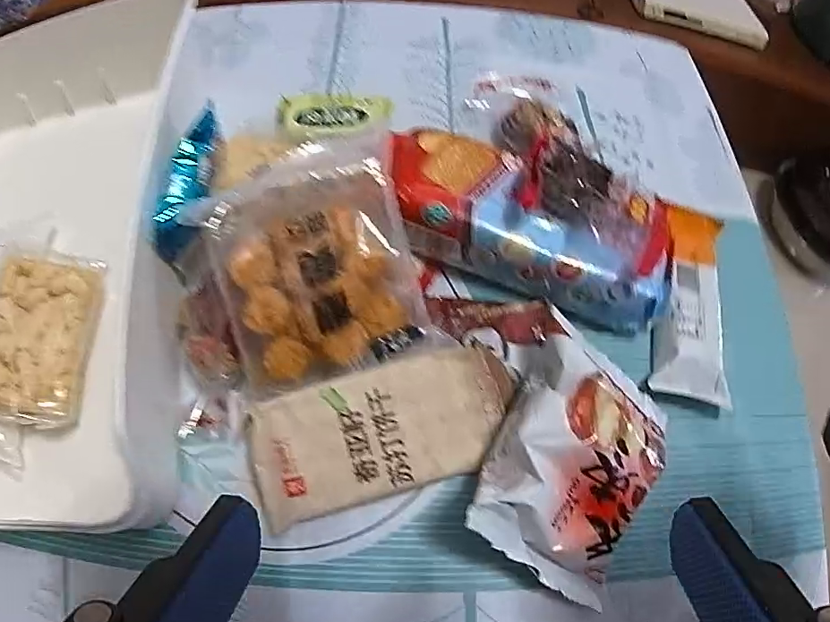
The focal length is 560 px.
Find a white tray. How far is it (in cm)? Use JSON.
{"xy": [42, 169], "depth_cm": 29.6}
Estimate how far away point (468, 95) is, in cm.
36.0
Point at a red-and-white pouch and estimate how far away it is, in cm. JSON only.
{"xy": [579, 464], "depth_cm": 22.3}
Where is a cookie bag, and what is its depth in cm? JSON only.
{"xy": [311, 276], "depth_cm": 23.9}
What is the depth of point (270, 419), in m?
0.235
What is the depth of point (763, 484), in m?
0.279
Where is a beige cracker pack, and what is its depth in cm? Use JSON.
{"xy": [373, 438], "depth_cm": 24.5}
